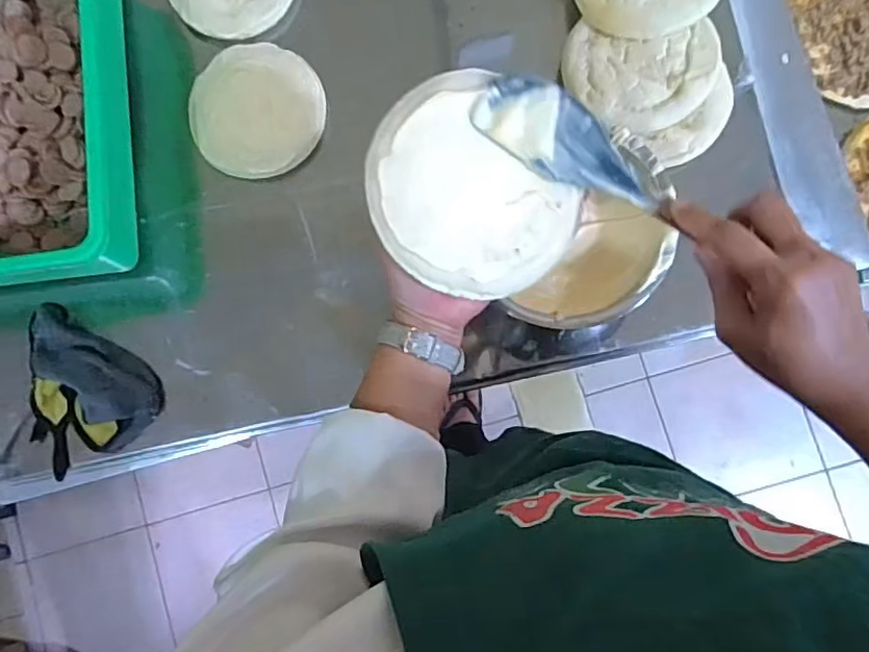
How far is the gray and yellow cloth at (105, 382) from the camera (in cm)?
63.8
